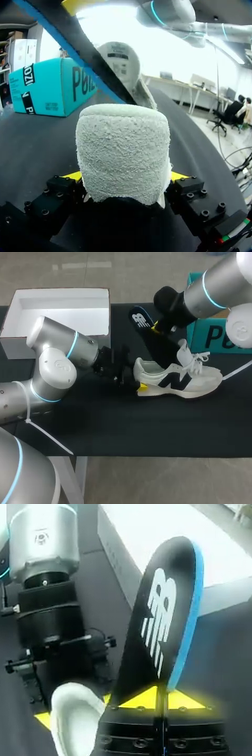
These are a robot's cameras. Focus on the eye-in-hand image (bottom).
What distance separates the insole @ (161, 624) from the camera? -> About 119 millimetres
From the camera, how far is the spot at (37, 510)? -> About 186 millimetres
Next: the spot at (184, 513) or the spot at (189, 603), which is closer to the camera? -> The spot at (189, 603)
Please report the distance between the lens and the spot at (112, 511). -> About 419 millimetres
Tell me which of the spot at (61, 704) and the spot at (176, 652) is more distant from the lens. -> The spot at (61, 704)
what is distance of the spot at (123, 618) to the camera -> About 374 millimetres
